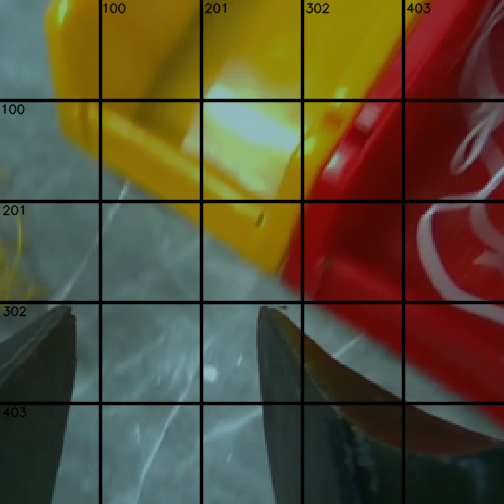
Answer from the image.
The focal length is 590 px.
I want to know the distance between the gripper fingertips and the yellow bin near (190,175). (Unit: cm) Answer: 10.0 cm.
